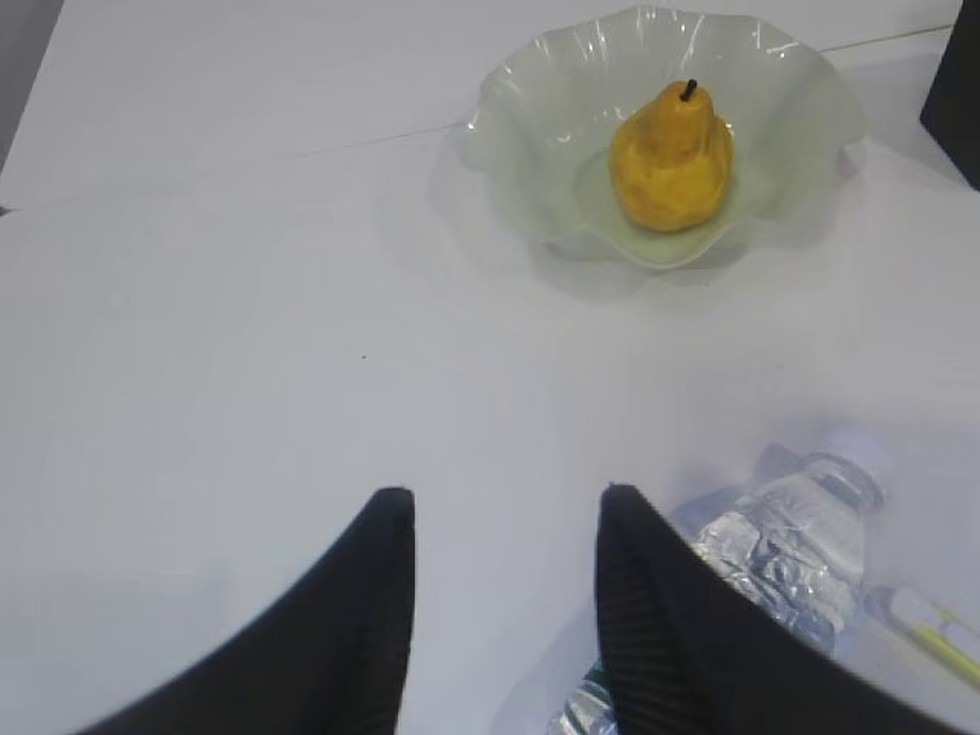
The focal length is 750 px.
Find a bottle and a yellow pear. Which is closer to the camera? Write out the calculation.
Bottle: at (787, 542), depth ≈ 27.7 cm
Yellow pear: at (671, 149), depth ≈ 39.3 cm
Depths: 27.7 < 39.3
Closer: bottle
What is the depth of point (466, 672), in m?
0.31
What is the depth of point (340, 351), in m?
0.42
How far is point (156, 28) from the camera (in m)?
0.66
